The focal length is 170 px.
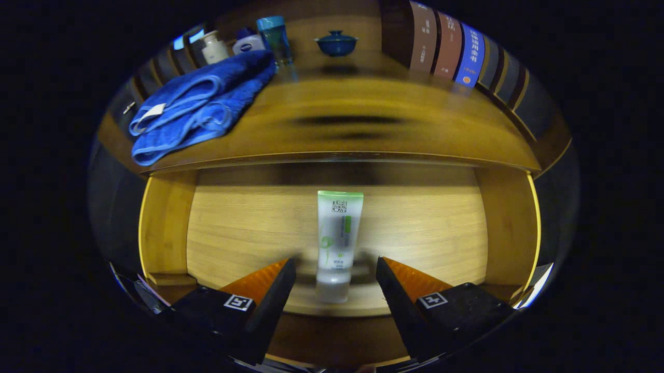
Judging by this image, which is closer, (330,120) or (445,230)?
(330,120)

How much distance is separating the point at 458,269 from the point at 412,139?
0.19m

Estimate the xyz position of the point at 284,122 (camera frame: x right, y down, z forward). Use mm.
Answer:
(-41, -64, 119)

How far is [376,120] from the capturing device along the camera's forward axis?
0.380 feet

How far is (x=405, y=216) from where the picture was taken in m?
0.19

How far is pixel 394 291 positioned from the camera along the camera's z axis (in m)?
0.09

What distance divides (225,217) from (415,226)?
0.25m

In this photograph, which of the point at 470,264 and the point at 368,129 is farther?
the point at 470,264

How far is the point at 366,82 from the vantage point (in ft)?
0.46

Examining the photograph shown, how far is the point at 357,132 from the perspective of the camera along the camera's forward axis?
112mm

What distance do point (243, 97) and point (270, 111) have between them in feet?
0.12

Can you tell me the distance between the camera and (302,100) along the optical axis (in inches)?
5.10

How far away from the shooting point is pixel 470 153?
10.2cm

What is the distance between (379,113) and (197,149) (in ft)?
0.55

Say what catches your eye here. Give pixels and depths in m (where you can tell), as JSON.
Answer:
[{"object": "teal-capped bottle", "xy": [275, 39]}, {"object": "folded blue towel", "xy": [197, 109]}, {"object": "blue lidded bowl", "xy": [336, 44]}, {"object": "white lotion bottle", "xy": [248, 44]}, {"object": "white pump bottle", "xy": [213, 46]}, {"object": "countertop", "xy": [363, 129], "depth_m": 0.112}]

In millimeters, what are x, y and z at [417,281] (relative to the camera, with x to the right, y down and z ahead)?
(54, 67, 89)

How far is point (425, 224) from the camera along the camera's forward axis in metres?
0.18

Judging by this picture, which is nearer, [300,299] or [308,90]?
[308,90]
